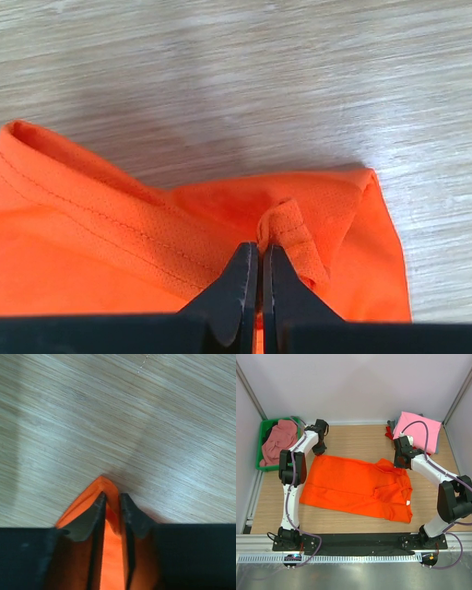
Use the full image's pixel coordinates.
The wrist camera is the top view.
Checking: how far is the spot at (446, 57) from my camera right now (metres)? 0.21 metres or so.
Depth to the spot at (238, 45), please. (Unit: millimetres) That's 216 millimetres.
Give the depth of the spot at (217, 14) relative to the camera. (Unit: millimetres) Depth: 214 millimetres.
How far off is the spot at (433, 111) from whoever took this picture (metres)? 0.21 metres, roughly.
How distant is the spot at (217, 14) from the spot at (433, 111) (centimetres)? Best guess: 12 centimetres.
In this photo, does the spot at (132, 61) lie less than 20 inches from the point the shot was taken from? yes
